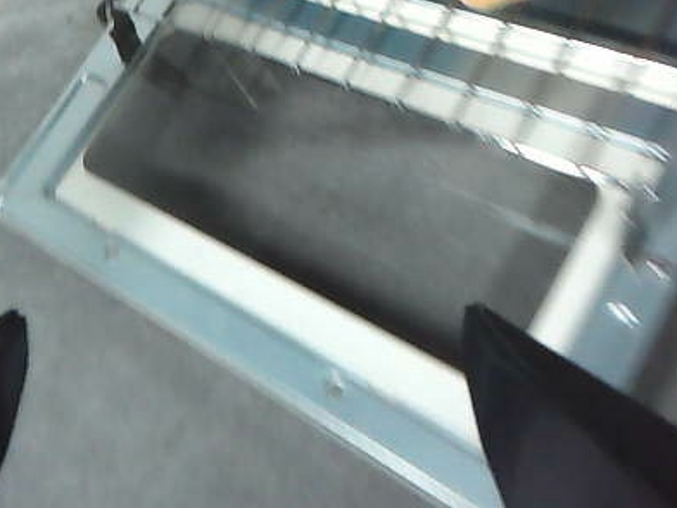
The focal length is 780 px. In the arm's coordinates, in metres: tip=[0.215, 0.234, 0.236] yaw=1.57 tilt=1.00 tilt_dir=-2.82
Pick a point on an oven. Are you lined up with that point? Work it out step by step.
Oven: pixel (304, 156)
Where the gripper would land if lowered straight down: (473, 489)
Offset right in the image ~ -0.063 m
Offset up in the image ~ 0.156 m
Image right, in the arm's axes = (cos(yaw), sin(yaw)) = (cos(1.57), sin(1.57)) = (0.001, 1.000)
Image up, in the arm's axes = (-sin(yaw), cos(yaw)) = (-1.000, 0.001)
Move = offset right * image right + offset up * image up = -0.063 * (0.001, 1.000) + 0.156 * (-1.000, 0.001) = (-0.156, -0.063) m
Goal = tip + move = (0.215, 0.234) + (-0.156, -0.063) = (0.059, 0.171) m
Length of the move = sqrt((-0.156)**2 + (-0.063)**2) = 0.168 m
Lined up (within 0.02 m)? 0.168 >= 0.02, so no
